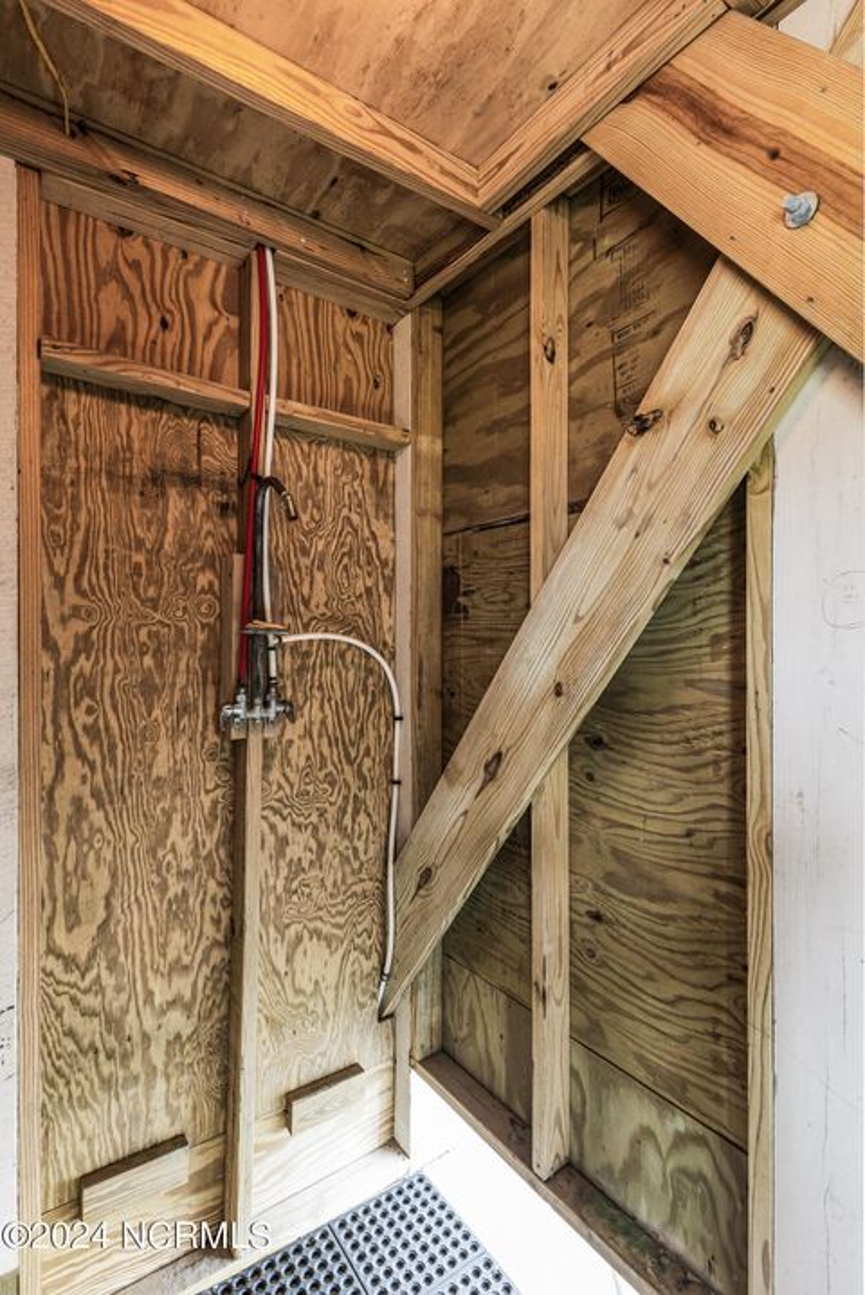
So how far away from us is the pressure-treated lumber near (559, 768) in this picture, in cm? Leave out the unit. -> 141
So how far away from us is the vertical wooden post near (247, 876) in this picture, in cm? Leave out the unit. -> 152
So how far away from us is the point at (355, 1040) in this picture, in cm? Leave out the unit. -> 173
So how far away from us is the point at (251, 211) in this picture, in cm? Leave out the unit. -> 148
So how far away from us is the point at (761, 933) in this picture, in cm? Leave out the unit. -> 109
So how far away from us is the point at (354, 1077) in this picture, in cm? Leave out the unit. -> 170
